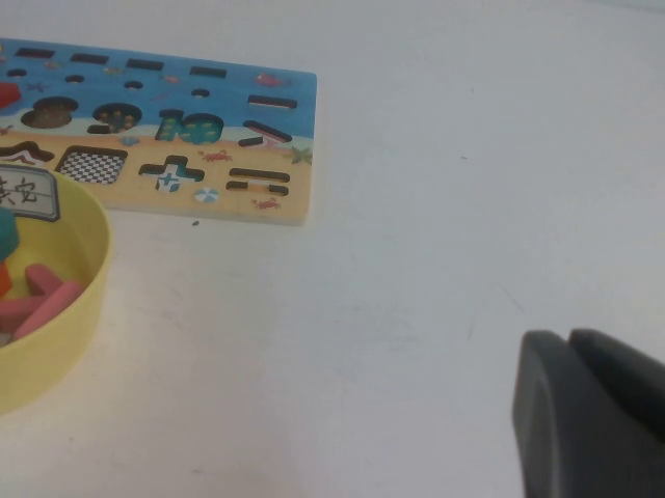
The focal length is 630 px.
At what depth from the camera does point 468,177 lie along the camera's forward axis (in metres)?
0.407

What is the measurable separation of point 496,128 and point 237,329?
272 mm

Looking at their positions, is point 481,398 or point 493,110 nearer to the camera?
point 481,398

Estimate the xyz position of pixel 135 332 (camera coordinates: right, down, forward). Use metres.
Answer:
(-0.084, 0.034, 0.281)

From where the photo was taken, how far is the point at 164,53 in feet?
1.629

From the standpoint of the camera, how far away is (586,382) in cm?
9.2

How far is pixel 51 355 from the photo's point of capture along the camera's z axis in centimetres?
23.6

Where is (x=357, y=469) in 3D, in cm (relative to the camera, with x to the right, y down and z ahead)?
(1.3, 8.2, 24.1)

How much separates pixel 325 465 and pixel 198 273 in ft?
0.394

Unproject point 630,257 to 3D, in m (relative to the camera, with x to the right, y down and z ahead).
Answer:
(0.173, 0.001, 0.359)

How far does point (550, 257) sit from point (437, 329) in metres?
0.094

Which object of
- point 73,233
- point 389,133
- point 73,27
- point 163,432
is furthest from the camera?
point 73,27

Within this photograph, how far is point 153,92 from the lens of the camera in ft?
1.450

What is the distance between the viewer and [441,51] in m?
0.558

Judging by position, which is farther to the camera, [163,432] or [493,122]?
[493,122]

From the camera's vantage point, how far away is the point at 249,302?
0.302 meters

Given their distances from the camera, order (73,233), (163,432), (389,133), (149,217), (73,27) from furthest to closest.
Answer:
(73,27), (389,133), (149,217), (73,233), (163,432)

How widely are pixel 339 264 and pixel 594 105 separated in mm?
300

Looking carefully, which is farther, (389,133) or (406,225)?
(389,133)

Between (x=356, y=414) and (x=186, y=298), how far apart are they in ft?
0.327

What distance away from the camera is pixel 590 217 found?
1.265 feet

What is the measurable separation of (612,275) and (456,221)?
0.088 m

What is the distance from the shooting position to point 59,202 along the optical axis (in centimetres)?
29.0
